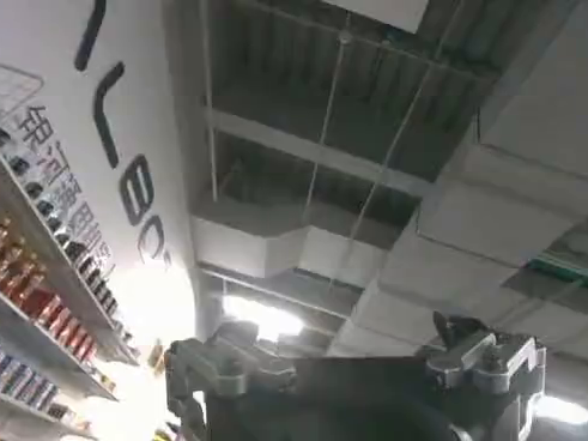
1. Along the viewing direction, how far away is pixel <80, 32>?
2.23 metres
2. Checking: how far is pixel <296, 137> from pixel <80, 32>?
1.88 metres
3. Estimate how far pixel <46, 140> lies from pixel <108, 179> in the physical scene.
0.74 metres
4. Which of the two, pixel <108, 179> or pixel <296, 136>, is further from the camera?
pixel <296, 136>
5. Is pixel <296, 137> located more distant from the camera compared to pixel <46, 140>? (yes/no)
yes
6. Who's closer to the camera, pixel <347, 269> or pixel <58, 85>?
pixel <58, 85>
